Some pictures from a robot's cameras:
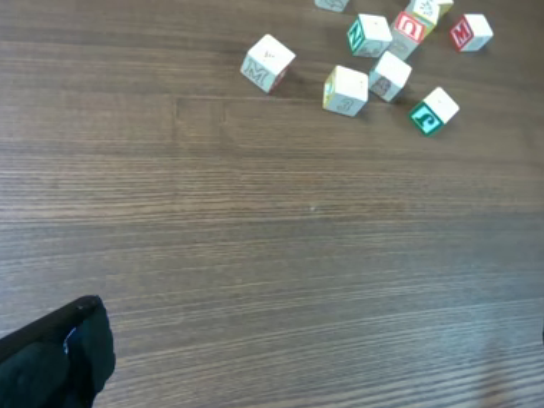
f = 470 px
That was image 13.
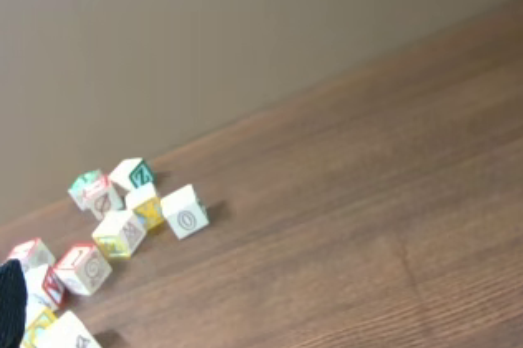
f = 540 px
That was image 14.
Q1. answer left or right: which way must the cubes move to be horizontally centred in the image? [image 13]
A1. left

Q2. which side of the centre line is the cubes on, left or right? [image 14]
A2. left

